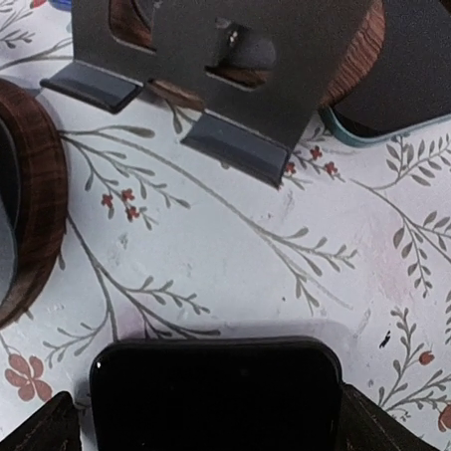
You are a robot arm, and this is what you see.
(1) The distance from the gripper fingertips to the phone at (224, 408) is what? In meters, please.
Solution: 0.009 m in a straight line.
